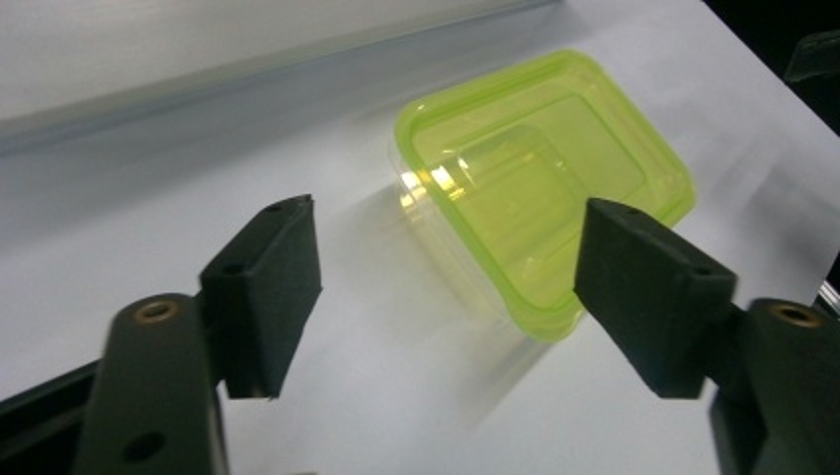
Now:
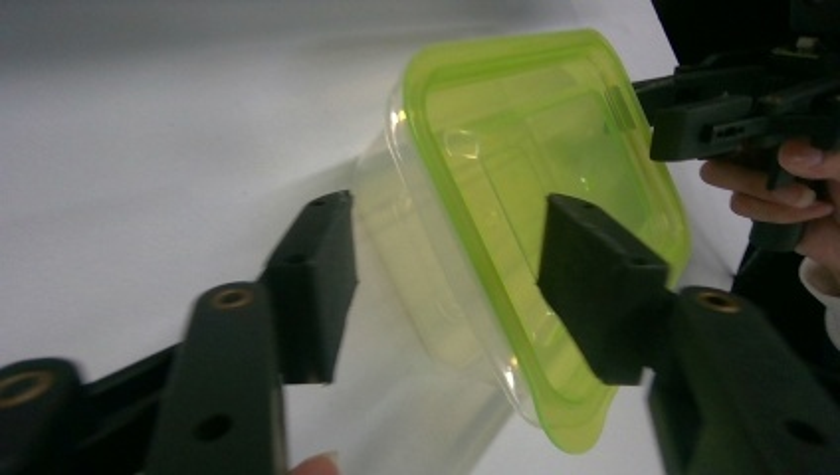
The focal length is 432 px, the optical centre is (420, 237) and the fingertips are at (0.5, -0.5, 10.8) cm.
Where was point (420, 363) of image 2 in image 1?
[459, 312]
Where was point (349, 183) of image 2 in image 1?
[391, 200]
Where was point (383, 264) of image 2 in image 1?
[422, 248]
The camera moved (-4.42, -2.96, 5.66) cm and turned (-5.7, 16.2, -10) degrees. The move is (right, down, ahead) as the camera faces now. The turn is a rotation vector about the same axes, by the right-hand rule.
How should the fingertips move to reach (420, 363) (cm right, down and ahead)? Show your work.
In image 1: (459, 312)
Lens distortion: small
Without the rotation = (459, 312) rotated by (5.7, -16.2, 10) degrees = (326, 264)
Parallax in y = 264 − 363 = -99 px
Pixels from centre = 264 − 237 = 27 px
Depth = (focal length × move down − pixels from centre × move ahead) / parallax = (432 × (-2.96) − 27 × 5.66) / (-99) = (-1278.72 − 152.82) / (-99) = -1431.54 / (-99) = 14.5 cm
Right of the camera = (x − centre x) × depth / focal length = (420 − 420) × 14.5 / 432 = 0.0 cm
Down from the camera = (y − centre y) × depth / focal length = (363 − 237) × 14.5 / 432 = 4.2 cm
Offset = (right, down, depth) − fingertips = (0.0, 4.2, 14.5) − (0.5, -0.5, 10.8) = (-0.5, 4.7, 3.7) cm
Is that point where the fingertips would close? no
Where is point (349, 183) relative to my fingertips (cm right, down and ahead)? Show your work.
In image 1: (391, 200)
Lens distortion: small
Without the rotation = (391, 200) rotated by (5.7, -16.2, 10) degrees = (273, 136)
Parallax in x = 273 − 349 = -76 px
Pixels from centre = 273 − 420 = -147 px
Depth = (focal length × move right − pixels from centre × move ahead) / parallax = (432 × (-4.42) − (-147) × 5.66) / (-76) = (-1909.44 − (-832.02)) / (-76) = -1077.42 / (-76) = 14.2 cm
Right of the camera = (x − centre x) × depth / focal length = (349 − 420) × 14.2 / 432 = -2.3 cm
Down from the camera = (y − centre y) × depth / focal length = (183 − 237) × 14.2 / 432 = -1.8 cm
Offset = (right, down, depth) − fingertips = (-2.3, -1.8, 14.2) − (0.5, -0.5, 10.8) = (-2.8, -1.3, 3.4) cm
Is that point where the fingertips would close? no
